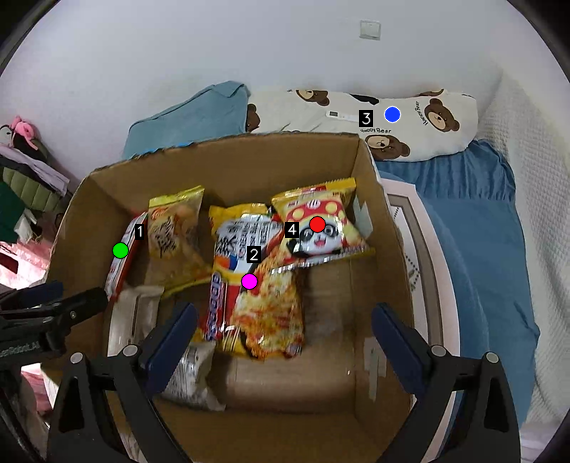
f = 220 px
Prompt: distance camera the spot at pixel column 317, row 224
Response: 17.3 centimetres

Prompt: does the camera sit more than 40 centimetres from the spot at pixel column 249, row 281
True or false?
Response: false

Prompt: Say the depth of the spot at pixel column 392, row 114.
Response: 68.4 centimetres

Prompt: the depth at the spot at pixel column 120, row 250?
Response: 23.8 centimetres

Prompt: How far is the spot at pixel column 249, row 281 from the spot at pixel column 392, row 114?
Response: 86.3 centimetres

